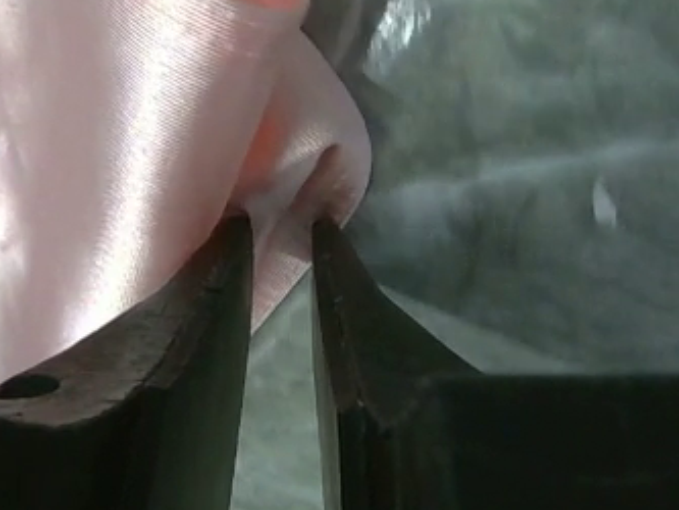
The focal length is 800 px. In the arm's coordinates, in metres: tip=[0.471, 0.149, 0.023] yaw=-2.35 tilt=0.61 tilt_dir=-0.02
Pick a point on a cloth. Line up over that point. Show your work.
Cloth: pixel (9, 25)
Where the gripper would land: (280, 239)
Error right in the picture: about -0.061 m
Error up in the picture: about 0.033 m
Picture right, in the arm's axes = (cos(yaw), sin(yaw)) = (cos(-2.35), sin(-2.35)) = (-0.703, -0.711)
Picture up, in the arm's axes = (-sin(yaw), cos(yaw)) = (0.711, -0.703)
Move = error right * picture right + error up * picture up = -0.061 * (-0.703, -0.711) + 0.033 * (0.711, -0.703) = (0.066, 0.020) m
New position = tip + move = (0.471, 0.149) + (0.066, 0.020) = (0.537, 0.169) m
Length of the move = sqrt(0.066^2 + 0.020^2) = 0.069 m
Lined up before moving (within 0.02 m)? 0.069 >= 0.02, so no
